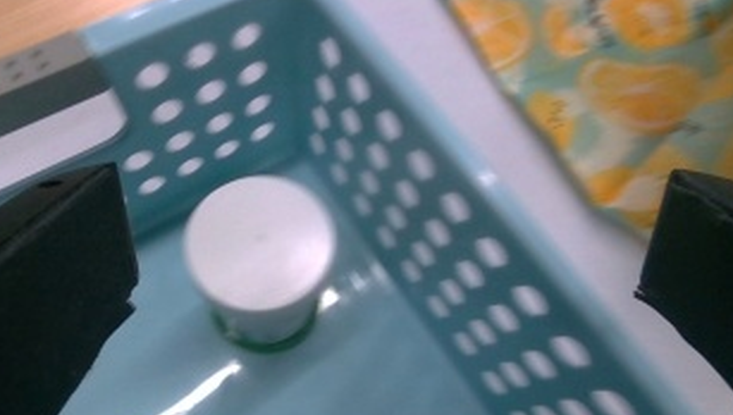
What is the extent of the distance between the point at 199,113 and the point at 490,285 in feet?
0.348

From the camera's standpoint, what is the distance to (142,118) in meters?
0.157

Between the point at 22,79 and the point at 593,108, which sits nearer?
the point at 22,79

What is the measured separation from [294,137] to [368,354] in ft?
0.293

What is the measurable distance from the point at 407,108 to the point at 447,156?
1.7 cm

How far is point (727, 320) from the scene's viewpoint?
72 mm

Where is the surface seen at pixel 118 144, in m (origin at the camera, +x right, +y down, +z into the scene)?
(-0.077, -0.019, 0.159)

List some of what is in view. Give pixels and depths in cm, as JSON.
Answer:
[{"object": "basket", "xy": [421, 242], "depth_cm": 16.2}, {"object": "cup", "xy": [259, 258], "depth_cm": 13.8}]

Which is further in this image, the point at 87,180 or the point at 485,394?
the point at 485,394

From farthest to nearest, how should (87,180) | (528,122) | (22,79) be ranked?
(528,122) > (22,79) > (87,180)

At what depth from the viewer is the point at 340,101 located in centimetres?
16.5

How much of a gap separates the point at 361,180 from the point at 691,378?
0.145 meters

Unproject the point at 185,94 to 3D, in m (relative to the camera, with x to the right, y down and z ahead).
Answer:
(-0.056, -0.035, 0.160)

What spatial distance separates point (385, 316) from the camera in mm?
190

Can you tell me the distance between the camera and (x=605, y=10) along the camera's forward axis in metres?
0.274

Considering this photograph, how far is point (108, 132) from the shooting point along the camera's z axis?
0.530ft

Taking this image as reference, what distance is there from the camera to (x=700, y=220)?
0.075 m

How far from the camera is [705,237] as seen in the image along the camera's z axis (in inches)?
2.94
